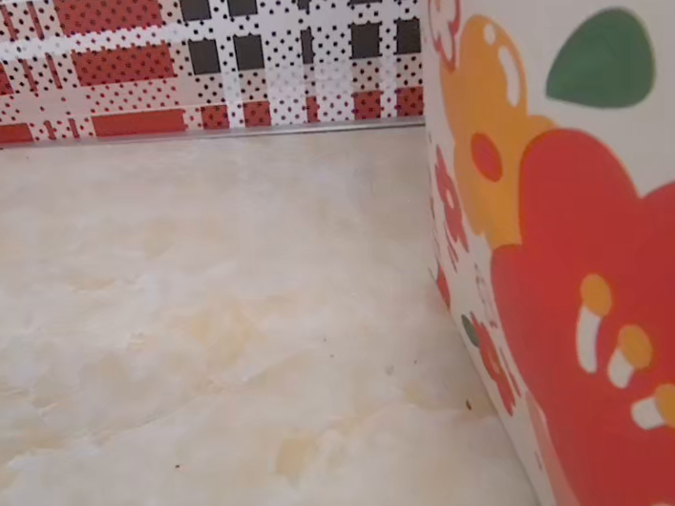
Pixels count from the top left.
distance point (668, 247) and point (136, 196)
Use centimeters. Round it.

About 32cm.

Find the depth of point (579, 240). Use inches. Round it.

About 5in.

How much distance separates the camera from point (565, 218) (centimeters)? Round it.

About 14cm.

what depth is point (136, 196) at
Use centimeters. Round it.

About 38cm.

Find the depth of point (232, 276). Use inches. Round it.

About 13in.

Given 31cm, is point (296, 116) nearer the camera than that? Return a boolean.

False

